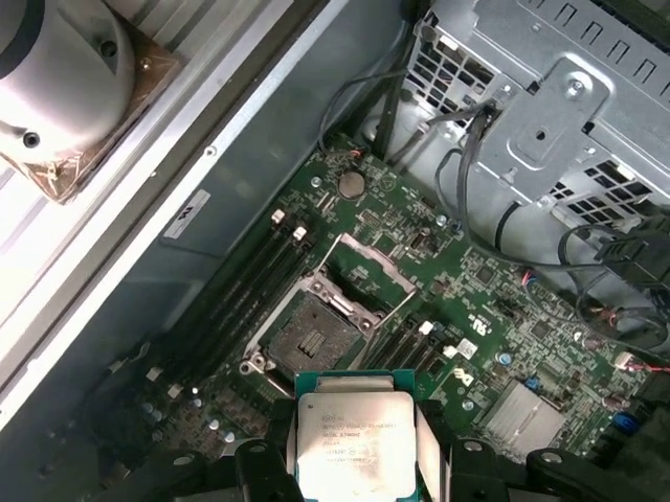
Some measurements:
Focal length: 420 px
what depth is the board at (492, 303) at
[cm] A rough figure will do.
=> 32 cm.
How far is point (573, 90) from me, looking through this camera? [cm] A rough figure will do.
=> That's 24 cm.
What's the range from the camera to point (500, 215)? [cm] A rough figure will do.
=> Its depth is about 33 cm.
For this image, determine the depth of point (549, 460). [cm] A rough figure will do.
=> Roughly 10 cm.
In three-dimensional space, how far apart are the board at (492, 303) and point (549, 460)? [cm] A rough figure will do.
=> They're about 22 cm apart.
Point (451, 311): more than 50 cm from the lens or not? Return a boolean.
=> false
